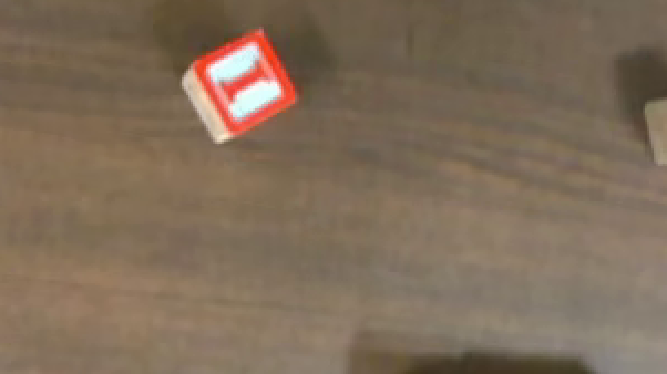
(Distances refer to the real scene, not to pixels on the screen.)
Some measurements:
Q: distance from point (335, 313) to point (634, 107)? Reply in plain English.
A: Somewhere around 18.1 cm.
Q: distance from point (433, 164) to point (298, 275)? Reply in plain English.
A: Somewhere around 7.8 cm.
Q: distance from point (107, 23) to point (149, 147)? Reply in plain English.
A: Somewhere around 5.1 cm.
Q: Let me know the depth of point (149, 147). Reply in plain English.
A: It's about 28.0 cm away.
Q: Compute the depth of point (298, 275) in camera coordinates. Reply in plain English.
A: Close to 29.8 cm.
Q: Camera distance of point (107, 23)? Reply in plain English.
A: Looks like 27.6 cm.
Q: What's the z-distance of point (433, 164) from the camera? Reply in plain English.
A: It's roughly 32.1 cm from the lens.
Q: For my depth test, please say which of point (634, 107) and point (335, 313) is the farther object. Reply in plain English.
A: I think point (634, 107).
